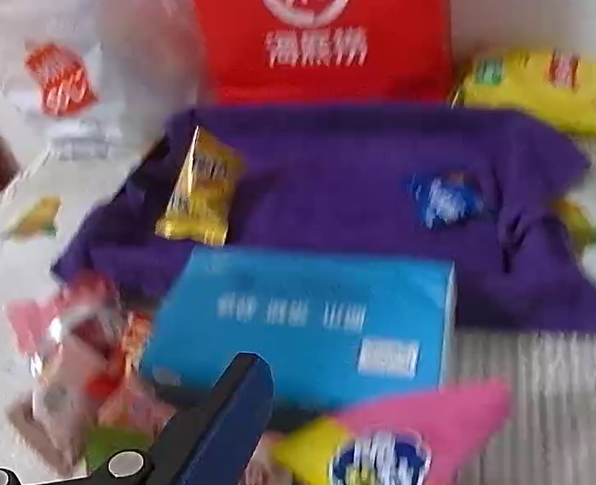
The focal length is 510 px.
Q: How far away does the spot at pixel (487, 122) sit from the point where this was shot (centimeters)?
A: 39.9
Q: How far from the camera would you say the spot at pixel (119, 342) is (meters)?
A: 0.306
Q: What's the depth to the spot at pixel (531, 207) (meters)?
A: 0.293
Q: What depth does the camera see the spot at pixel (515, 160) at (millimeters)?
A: 354
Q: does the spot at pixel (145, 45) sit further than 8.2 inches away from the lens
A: Yes
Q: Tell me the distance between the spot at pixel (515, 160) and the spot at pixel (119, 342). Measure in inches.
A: 12.1
